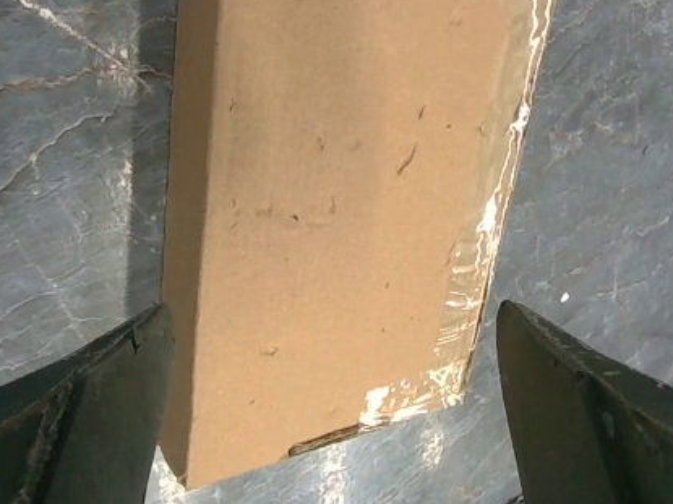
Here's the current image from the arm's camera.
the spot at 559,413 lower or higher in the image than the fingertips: lower
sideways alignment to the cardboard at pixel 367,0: 1.0 cm to the right
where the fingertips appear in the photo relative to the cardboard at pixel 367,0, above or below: below
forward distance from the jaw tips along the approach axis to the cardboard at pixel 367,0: 9.1 cm
